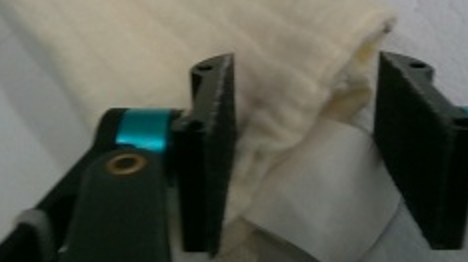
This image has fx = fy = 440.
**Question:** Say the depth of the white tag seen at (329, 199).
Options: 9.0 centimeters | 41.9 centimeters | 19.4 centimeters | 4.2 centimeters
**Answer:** 9.0 centimeters

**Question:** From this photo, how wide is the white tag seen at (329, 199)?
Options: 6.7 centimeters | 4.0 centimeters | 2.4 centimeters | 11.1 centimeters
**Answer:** 2.4 centimeters

